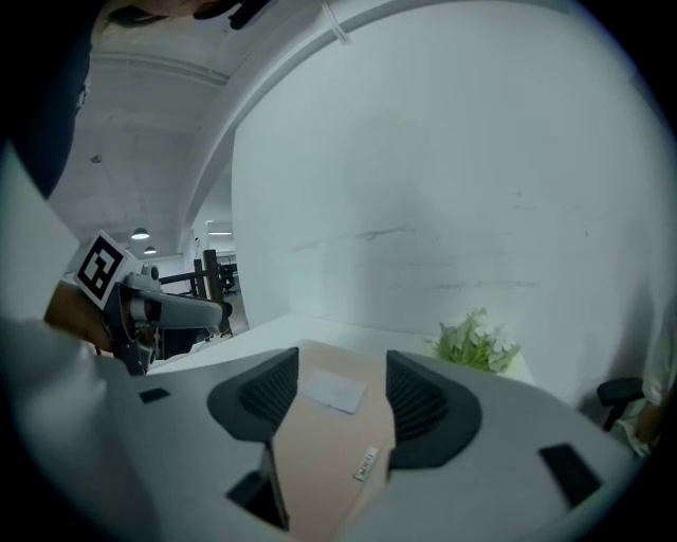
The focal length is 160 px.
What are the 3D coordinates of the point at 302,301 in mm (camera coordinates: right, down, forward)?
(-162, 124, 656)

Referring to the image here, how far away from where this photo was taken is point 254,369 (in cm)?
6.2

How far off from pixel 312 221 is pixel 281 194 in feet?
0.768

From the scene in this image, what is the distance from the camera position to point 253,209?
30.93 inches

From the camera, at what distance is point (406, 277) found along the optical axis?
0.410 m

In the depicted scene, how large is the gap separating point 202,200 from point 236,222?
196.5 cm

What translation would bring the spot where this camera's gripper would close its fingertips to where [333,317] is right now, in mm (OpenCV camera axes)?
(-18, 113, 466)

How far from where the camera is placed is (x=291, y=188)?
60.2 centimetres

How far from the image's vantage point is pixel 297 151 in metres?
0.558

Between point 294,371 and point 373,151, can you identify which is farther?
point 373,151

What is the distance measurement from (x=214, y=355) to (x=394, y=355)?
52.8 centimetres

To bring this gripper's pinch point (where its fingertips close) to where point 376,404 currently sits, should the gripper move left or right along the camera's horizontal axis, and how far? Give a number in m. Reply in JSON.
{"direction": "right", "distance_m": 0.053}

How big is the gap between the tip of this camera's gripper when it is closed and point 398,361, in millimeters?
48

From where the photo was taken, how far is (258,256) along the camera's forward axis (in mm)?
807

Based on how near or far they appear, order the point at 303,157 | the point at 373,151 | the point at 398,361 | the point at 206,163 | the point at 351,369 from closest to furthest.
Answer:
the point at 398,361, the point at 351,369, the point at 373,151, the point at 303,157, the point at 206,163

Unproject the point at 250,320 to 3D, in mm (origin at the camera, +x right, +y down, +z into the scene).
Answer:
(-634, 341, 1009)

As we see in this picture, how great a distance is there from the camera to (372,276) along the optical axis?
46.4 cm

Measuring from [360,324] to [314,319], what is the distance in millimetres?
199

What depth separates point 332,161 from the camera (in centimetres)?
48.0

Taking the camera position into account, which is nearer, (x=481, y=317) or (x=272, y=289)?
(x=481, y=317)

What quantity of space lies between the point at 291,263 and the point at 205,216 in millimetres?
4697

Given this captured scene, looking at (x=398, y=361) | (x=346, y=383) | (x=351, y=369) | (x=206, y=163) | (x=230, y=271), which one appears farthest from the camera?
(x=230, y=271)

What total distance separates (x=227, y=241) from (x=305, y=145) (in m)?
5.262

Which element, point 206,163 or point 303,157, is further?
point 206,163

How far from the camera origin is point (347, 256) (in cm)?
50.2

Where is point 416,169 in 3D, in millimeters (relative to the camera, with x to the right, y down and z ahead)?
(198, -266, 351)

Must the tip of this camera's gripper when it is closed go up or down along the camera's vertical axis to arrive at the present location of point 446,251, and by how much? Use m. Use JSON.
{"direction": "up", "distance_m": 0.103}
